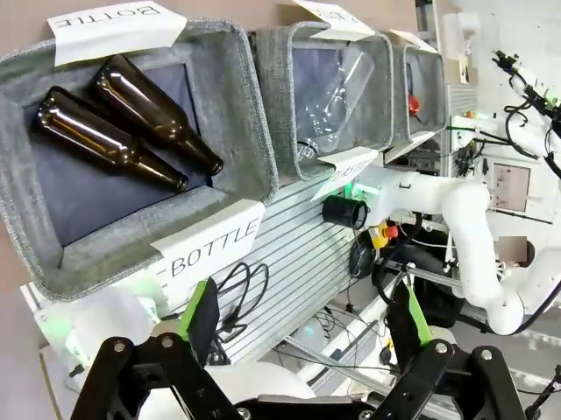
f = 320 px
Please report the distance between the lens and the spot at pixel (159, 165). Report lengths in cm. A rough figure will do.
Its depth is about 34 centimetres.
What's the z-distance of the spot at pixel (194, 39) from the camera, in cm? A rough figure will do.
Looks like 35 centimetres.
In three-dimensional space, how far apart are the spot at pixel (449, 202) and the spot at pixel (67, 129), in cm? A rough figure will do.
approx 82 centimetres
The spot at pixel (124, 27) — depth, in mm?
234 millimetres.
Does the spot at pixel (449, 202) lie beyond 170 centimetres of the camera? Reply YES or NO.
NO
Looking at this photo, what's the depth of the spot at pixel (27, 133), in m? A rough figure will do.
Estimated at 0.25 metres.
